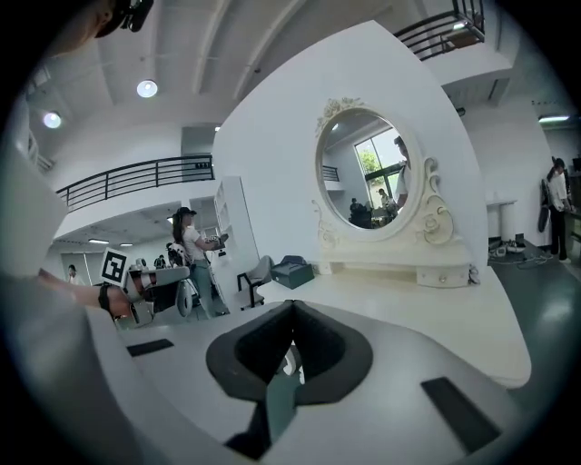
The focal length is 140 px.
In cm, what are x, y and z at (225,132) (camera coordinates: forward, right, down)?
(194.2, -120.0, -177.3)

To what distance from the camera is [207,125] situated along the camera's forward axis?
3319 mm

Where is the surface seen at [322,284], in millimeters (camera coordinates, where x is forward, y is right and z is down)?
(589, 130, 234)

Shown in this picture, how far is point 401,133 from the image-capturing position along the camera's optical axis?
1.190 ft

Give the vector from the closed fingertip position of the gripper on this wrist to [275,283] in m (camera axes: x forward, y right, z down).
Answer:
(0.620, -0.094, 0.229)

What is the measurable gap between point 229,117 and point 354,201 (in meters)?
2.456

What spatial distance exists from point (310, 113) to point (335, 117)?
0.208 meters

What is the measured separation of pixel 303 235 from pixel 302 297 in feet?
1.639

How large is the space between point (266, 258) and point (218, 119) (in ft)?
16.119

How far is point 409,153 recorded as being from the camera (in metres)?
0.368

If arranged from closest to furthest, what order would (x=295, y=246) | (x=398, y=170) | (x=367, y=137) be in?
1. (x=398, y=170)
2. (x=367, y=137)
3. (x=295, y=246)

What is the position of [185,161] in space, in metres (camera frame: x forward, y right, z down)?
(2.873, -2.915, -1.934)

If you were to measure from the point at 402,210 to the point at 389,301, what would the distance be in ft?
1.118

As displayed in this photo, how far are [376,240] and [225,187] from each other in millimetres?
1728

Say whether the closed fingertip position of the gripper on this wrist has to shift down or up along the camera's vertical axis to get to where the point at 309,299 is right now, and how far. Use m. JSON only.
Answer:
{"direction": "down", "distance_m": 0.206}

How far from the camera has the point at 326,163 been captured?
686mm

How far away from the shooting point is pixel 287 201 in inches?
39.94

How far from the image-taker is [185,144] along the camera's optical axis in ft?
10.645

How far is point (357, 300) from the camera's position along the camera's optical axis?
411mm

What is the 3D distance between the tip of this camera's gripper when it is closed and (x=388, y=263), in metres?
0.490

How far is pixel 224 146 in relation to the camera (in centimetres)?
207.0

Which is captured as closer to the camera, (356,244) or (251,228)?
(356,244)

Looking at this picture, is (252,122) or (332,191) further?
(252,122)

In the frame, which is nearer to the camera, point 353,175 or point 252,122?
point 353,175

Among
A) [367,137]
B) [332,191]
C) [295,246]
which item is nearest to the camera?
[367,137]

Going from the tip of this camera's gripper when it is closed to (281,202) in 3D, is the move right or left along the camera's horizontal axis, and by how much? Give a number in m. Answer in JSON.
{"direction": "left", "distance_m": 0.088}

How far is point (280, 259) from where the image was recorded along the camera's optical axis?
51.89 inches
